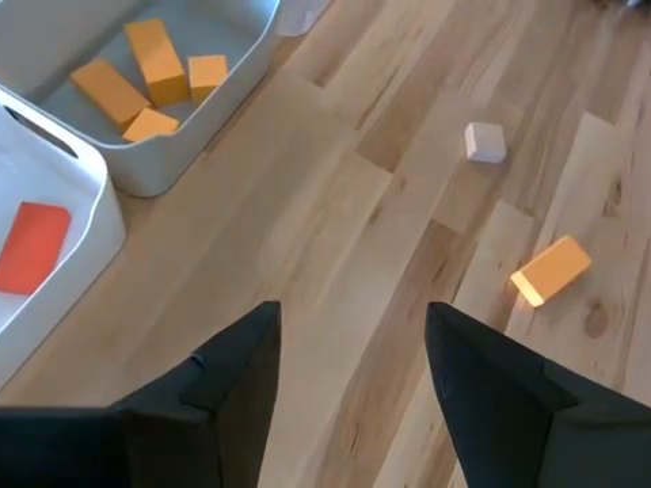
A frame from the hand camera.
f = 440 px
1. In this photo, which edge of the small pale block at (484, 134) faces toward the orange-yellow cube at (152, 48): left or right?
Left.
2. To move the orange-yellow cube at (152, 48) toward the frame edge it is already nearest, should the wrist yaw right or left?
Right.
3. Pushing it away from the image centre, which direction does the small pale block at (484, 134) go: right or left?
Right.
